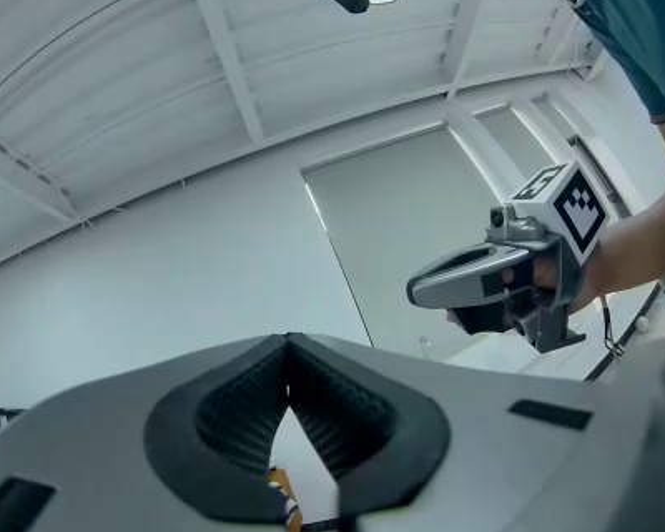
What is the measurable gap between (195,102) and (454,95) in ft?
7.826

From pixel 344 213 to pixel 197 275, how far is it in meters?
1.167

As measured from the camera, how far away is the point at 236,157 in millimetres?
1812

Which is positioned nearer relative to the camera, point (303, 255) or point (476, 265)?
point (476, 265)

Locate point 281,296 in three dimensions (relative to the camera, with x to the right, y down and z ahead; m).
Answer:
(-0.311, 0.199, 1.575)

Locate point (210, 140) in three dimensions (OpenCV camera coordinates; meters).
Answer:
(-0.937, -0.961, 1.622)

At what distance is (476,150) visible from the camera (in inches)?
79.32

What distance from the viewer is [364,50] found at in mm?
1430

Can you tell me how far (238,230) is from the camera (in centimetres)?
166.7

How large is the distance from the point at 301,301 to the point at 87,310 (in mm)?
1749

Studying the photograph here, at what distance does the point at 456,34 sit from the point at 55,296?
4199 millimetres

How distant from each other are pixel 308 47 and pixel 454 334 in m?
2.141

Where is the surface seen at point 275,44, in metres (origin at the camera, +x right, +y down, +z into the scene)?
(-0.299, -1.354, 1.132)

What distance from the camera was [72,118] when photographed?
882 mm

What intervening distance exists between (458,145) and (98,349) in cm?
348.9

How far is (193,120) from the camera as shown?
1387 millimetres

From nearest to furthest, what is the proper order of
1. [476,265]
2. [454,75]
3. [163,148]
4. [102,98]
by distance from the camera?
[476,265] < [102,98] < [163,148] < [454,75]

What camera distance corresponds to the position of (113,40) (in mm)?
644

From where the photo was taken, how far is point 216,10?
0.683 meters

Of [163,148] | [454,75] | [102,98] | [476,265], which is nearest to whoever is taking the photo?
[476,265]

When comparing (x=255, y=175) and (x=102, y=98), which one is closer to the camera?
(x=102, y=98)

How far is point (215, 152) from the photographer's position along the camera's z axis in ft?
5.288

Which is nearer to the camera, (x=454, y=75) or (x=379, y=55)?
(x=379, y=55)
